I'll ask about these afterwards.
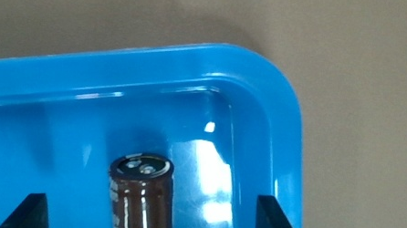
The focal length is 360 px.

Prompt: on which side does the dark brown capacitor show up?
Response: left

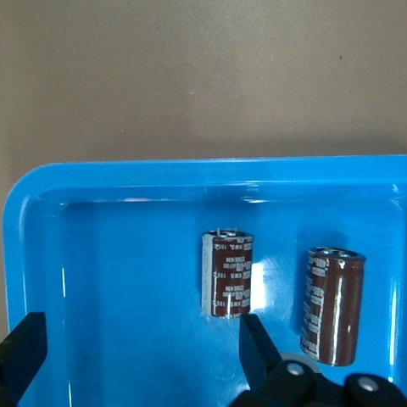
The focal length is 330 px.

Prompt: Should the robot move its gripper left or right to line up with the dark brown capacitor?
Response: right

